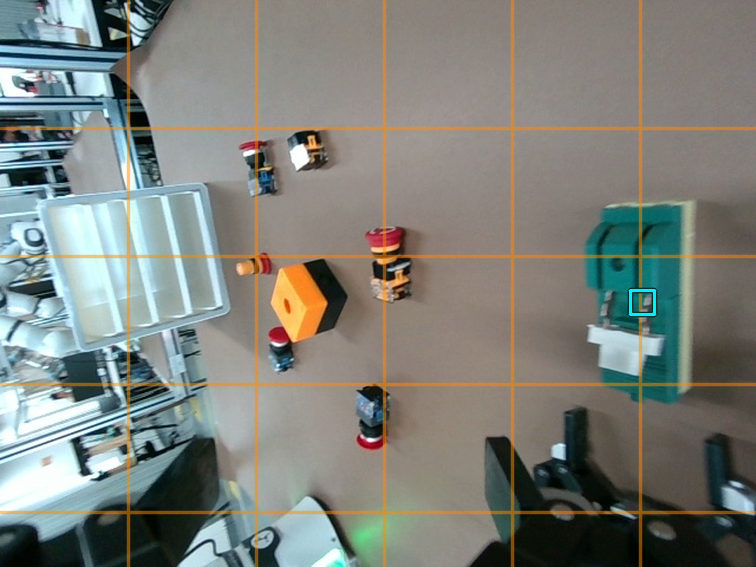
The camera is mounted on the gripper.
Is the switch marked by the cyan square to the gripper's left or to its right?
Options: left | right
right
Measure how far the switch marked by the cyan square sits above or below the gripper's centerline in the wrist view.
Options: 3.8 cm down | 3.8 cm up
3.8 cm up
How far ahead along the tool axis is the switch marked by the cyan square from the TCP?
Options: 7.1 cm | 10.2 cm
10.2 cm
